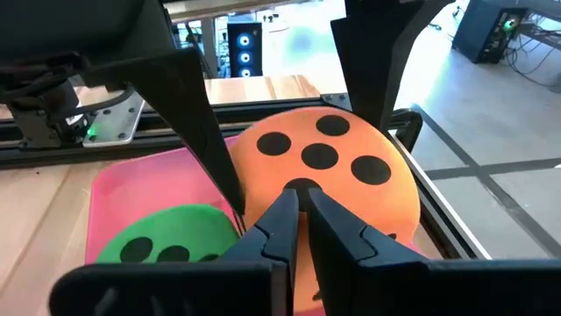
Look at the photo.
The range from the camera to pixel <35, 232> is 10 inches.
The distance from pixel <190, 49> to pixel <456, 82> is 109 inches.
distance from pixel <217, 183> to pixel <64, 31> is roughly 3 inches
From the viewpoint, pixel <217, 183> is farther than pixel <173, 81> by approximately 1 inch.
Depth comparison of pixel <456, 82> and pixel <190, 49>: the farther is pixel <456, 82>.
